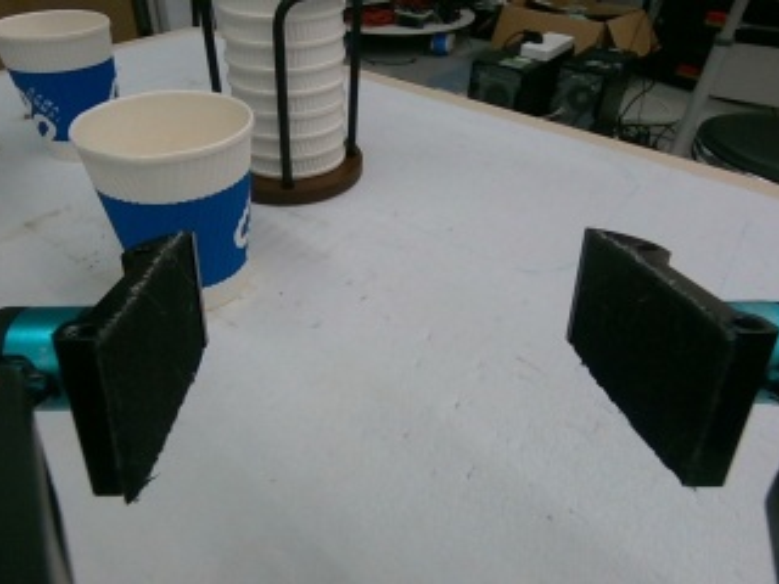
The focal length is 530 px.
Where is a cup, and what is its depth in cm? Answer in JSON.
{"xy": [54, 42], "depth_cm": 34.6}
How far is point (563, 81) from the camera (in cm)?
166.3
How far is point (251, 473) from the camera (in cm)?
20.3
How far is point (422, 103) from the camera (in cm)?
50.4
